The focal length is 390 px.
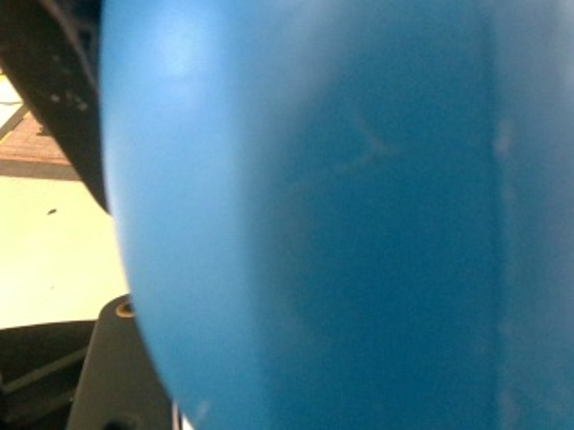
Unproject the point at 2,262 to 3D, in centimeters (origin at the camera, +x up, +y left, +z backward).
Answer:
(-13.9, 82.6, -116.1)

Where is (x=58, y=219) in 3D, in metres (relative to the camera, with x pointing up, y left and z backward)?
(-0.014, 0.727, -1.267)

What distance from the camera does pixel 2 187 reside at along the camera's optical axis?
1.365 metres

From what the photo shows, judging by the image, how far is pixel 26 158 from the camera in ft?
4.786

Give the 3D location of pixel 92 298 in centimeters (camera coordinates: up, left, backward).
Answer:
(-22.7, 52.6, -107.6)

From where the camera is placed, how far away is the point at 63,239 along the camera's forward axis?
3.980ft

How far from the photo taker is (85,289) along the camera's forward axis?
109.4 centimetres

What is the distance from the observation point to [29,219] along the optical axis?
1269 mm

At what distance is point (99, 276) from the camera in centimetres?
112.0

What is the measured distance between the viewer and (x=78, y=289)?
1.094m

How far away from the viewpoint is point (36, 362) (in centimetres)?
41.9

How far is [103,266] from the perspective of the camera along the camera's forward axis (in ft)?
3.752

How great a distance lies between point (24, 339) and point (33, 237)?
0.920 m
